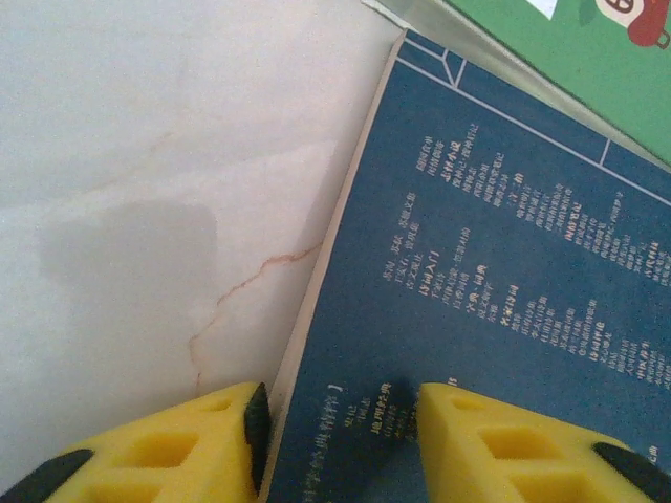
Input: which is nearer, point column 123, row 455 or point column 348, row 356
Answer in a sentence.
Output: Comparing how far point column 123, row 455 and point column 348, row 356 are from the camera, the nearer is point column 123, row 455.
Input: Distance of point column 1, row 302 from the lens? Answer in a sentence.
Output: Along the camera's viewing axis, point column 1, row 302 is 2.9 inches out.
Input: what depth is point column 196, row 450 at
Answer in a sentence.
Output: The camera's distance to point column 196, row 450 comes out to 2.6 inches.
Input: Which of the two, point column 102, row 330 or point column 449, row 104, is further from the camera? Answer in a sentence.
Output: Comparing how far point column 102, row 330 and point column 449, row 104 are from the camera, the farther is point column 449, row 104.
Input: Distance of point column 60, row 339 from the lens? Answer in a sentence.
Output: Looking through the camera, point column 60, row 339 is about 3.1 inches away.
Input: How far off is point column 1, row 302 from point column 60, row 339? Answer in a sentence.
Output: The direct distance between point column 60, row 339 and point column 1, row 302 works out to 0.5 inches.
